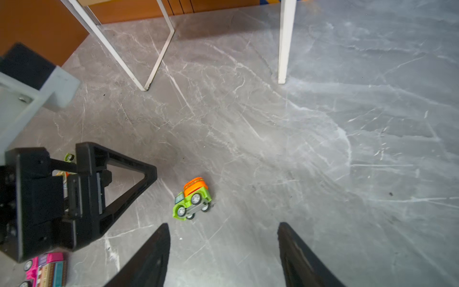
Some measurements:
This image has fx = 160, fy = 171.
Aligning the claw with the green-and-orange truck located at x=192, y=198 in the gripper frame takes 3.6 centimeters left and 6.3 centimeters down.
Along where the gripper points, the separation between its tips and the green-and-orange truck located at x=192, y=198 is 8.4 centimeters.
